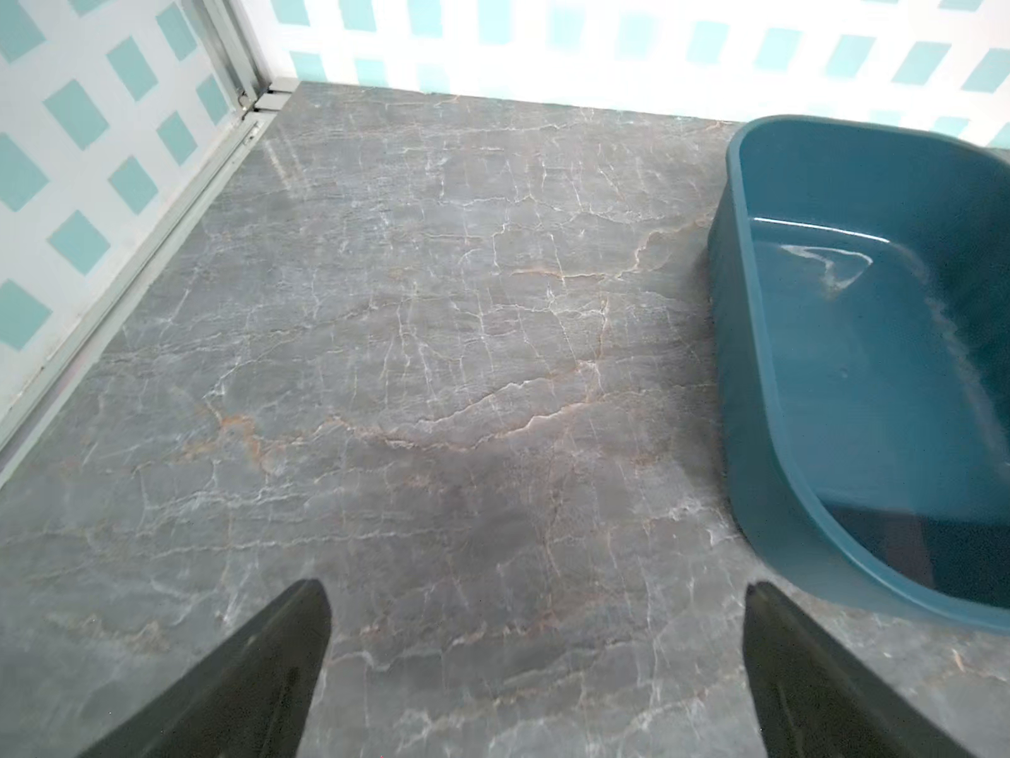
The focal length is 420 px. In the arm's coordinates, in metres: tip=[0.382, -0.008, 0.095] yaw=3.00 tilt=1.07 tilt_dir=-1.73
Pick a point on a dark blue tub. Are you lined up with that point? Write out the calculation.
Dark blue tub: pixel (922, 322)
Going straight down, the gripper lands at: (520, 640)
Offset right in the picture: about 0.238 m
Offset up in the picture: about 0.148 m
Picture right, in the arm's axes = (cos(yaw), sin(yaw)) = (cos(3.00), sin(3.00)) = (-0.990, 0.141)
Picture up, in the arm's axes = (-sin(yaw), cos(yaw)) = (-0.141, -0.990)
Move = offset right * picture right + offset up * picture up = 0.238 * (-0.990, 0.141) + 0.148 * (-0.141, -0.990) = (-0.256, -0.113) m
New position = tip + move = (0.382, -0.008) + (-0.256, -0.113) = (0.126, -0.121) m
Distance to move = sqrt((-0.256)^2 + (-0.113)^2) = 0.280 m
Lined up (within 0.02 m)? 0.280 >= 0.02, so no
